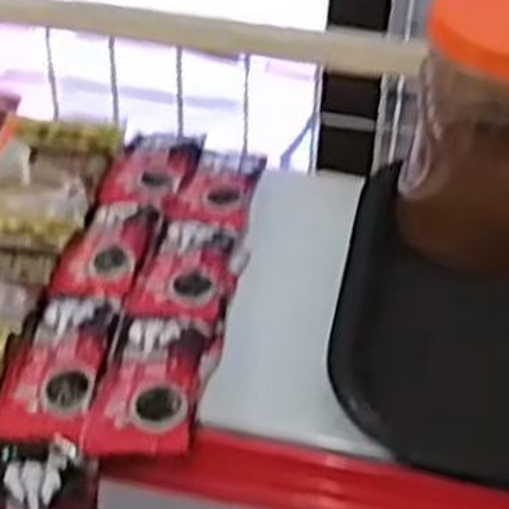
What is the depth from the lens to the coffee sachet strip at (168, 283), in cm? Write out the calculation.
Edge pixels: (232, 153), (130, 455)
True span parallel to the image plane ≈ 18.9 cm
Span in the image = √((232 - 130)² + (455 - 153)²) = 319 px
Focal length ≈ 1030 px
Depth = focal length · true span / span in the image = 1030 · 18.9 / 319 = 61.0 cm
